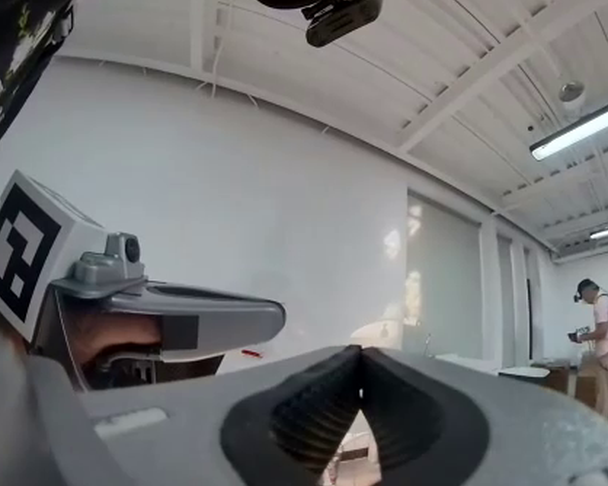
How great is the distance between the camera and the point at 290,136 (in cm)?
184.3

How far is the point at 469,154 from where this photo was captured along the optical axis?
186.4 centimetres

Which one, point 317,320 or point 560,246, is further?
point 560,246

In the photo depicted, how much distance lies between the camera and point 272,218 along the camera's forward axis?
163.6cm

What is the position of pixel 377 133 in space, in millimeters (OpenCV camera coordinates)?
(672, -1071, 1882)

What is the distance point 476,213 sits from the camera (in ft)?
8.00

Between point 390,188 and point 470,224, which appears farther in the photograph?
point 470,224

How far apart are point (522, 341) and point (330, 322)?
11.830ft

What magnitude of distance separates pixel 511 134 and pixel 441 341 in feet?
7.71

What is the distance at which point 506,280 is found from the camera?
2.60m

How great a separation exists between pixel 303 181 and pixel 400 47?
1.29 meters

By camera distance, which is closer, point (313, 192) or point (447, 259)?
point (313, 192)

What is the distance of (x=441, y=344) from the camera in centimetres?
195.5

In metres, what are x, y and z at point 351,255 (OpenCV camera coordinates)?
(0.380, 0.102, 1.740)

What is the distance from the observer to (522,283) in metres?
2.54

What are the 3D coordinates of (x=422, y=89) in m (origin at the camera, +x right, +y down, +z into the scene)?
(0.928, -1.307, 1.410)

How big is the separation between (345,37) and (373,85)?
0.47 meters

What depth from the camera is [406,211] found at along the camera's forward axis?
2025mm

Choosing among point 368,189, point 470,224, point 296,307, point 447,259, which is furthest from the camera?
point 470,224

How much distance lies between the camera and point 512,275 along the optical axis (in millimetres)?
2671

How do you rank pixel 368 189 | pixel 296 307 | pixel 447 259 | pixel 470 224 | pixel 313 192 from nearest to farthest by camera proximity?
pixel 296 307, pixel 313 192, pixel 368 189, pixel 447 259, pixel 470 224

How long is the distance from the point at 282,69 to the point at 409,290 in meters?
2.36

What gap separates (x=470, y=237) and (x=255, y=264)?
2858 mm
